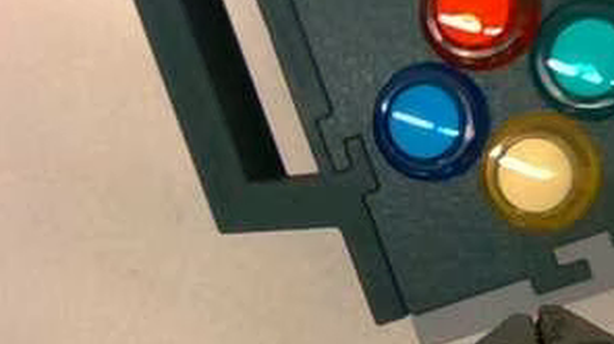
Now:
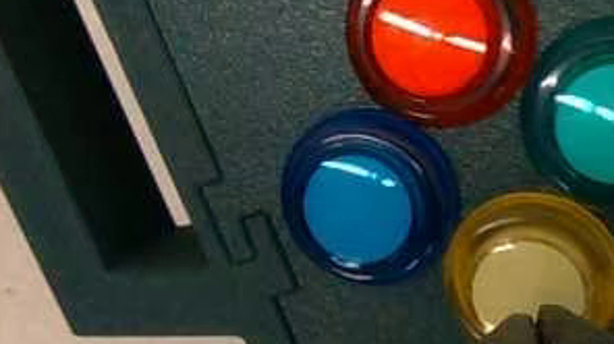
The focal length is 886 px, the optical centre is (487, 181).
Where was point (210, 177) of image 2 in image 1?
[325, 112]
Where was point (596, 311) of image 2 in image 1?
[581, 194]
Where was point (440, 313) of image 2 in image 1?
[478, 198]
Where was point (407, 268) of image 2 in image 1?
[456, 168]
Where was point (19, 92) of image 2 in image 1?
[201, 60]
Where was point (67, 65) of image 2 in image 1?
[228, 51]
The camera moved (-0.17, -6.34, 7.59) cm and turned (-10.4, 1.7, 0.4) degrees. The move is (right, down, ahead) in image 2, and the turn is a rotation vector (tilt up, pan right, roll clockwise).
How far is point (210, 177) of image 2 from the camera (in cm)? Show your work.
Match in image 1: (325, 112)
Lens distortion: small
Corrected for the turn = (325, 112) rotated by (10.4, -1.7, -0.4) degrees = (291, -54)
Parallax in y = -54 - 177 = -231 px
Pixels from centre = -54 - 181 = -235 px
Depth = (focal length * move down - pixels from centre * move ahead) / parallax = (886 * (-6.34) - (-235) * 7.59) / (-231) = (-5617.24 - (-1783.65)) / (-231) = -3833.59 / (-231) = 16.6 cm
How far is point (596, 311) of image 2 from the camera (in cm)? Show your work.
Match in image 1: (581, 194)
Lens distortion: small
Corrected for the turn = (581, 194) rotated by (10.4, -1.7, -0.4) degrees = (555, 31)
Parallax in y = 31 - 311 = -280 px
Pixels from centre = 31 - 181 = -150 px
Depth = (focal length * move down - pixels from centre * move ahead) / parallax = (886 * (-6.34) - (-150) * 7.59) / (-280) = (-5617.24 - (-1138.5)) / (-280) = -4478.74 / (-280) = 16.0 cm
